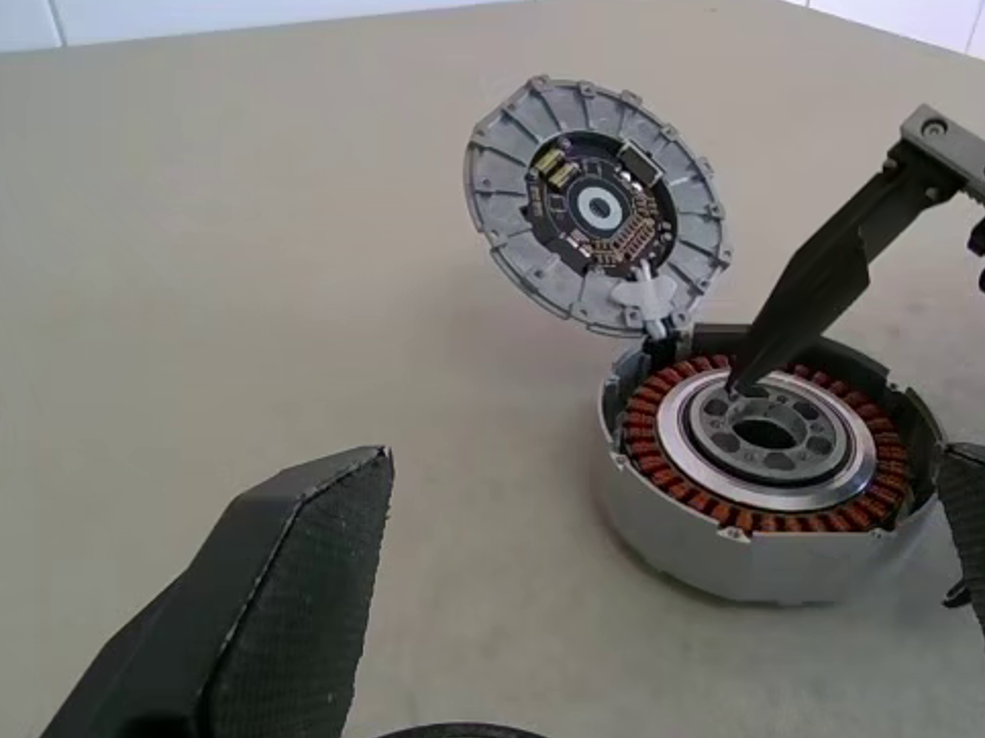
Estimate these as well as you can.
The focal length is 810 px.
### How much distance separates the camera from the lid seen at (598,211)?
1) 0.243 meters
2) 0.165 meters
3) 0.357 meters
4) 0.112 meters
1) 0.243 meters

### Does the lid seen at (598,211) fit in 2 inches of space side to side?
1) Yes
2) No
2) No

